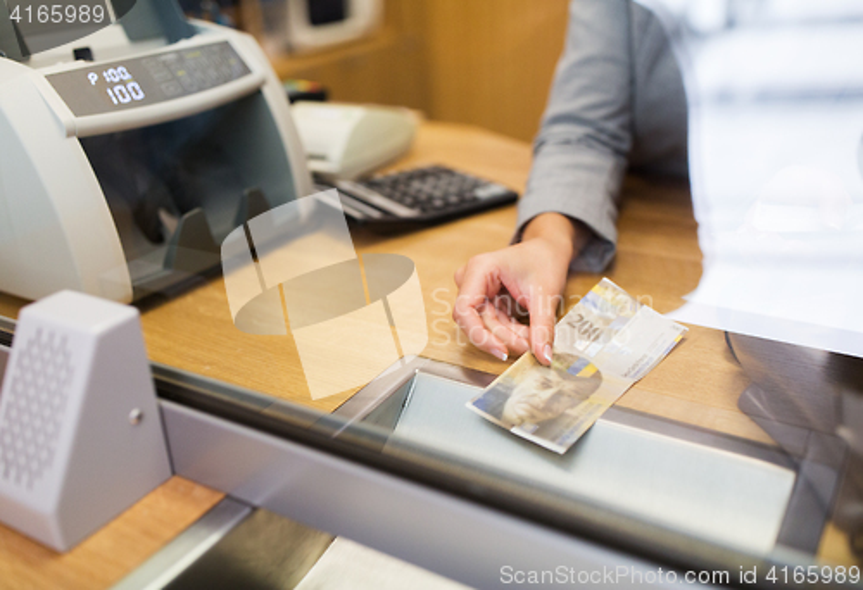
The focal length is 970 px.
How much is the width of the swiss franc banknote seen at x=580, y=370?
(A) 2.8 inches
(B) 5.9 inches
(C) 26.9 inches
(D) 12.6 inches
A
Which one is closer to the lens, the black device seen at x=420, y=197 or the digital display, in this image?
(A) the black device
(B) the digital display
B
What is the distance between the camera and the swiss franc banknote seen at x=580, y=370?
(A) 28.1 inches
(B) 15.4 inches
A
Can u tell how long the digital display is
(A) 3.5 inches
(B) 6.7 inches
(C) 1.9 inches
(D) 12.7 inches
B
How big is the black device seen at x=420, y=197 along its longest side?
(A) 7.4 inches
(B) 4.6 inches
A
